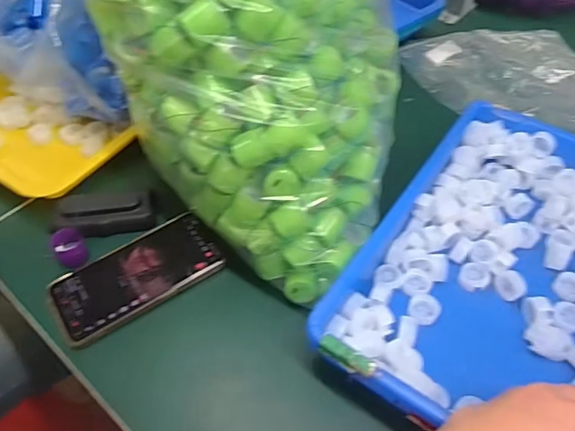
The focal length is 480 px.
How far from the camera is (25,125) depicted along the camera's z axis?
62.5cm

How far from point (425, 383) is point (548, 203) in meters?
0.26

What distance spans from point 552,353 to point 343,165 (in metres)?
0.25

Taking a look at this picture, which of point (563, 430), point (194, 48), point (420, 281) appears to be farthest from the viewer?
point (420, 281)

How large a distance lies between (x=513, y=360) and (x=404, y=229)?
154 mm

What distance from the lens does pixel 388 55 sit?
18.18 inches

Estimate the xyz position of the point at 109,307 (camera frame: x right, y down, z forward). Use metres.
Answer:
(-0.167, 0.087, 0.451)

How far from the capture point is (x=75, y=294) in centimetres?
45.7

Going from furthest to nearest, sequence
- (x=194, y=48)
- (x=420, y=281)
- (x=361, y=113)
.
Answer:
1. (x=420, y=281)
2. (x=361, y=113)
3. (x=194, y=48)

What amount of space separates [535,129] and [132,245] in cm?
45.8

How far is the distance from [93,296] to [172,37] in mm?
251

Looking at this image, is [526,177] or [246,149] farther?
[526,177]

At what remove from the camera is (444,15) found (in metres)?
0.79

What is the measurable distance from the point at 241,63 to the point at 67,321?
281 mm

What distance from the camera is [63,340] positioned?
17.06 inches

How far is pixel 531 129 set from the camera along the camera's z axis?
54.4 centimetres

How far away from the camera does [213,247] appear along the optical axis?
0.49 m

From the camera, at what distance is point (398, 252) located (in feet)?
1.57

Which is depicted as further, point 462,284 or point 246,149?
point 462,284

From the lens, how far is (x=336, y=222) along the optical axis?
433 mm

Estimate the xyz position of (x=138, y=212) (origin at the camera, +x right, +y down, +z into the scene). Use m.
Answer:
(-0.158, -0.003, 0.507)

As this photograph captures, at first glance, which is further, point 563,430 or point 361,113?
point 361,113

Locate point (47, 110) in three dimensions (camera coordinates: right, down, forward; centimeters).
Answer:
(-30.0, -13.2, 60.2)
